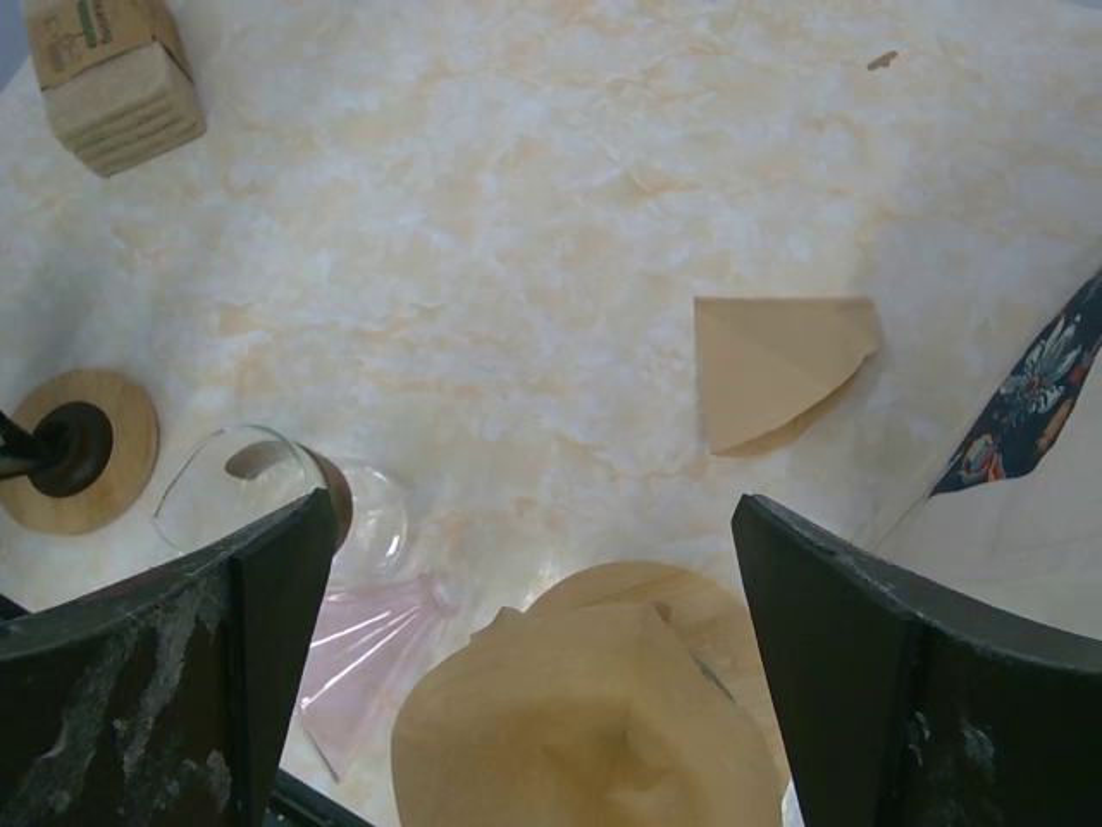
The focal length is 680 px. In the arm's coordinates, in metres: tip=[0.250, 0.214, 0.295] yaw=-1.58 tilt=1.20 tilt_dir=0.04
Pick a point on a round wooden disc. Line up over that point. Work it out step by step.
Round wooden disc: pixel (81, 512)
Where the gripper would land: (581, 576)
Error right in the image ≈ -0.354 m
Error up in the image ≈ 0.057 m
Image right, in the arm's axes = (cos(yaw), sin(yaw)) = (cos(-1.58), sin(-1.58)) = (-0.009, -1.000)
Image up, in the arm's axes = (-sin(yaw), cos(yaw)) = (1.000, -0.009)
Move = error right × image right + error up × image up = -0.354 × (-0.009, -1.000) + 0.057 × (1.000, -0.009) = (0.060, 0.353) m
Target = tip + move = (0.250, 0.214) + (0.060, 0.353) = (0.310, 0.567) m
Distance to move = √(0.060² + 0.353²) = 0.358 m
Lined up already (within 0.02 m)? 0.358 ≥ 0.02, so no
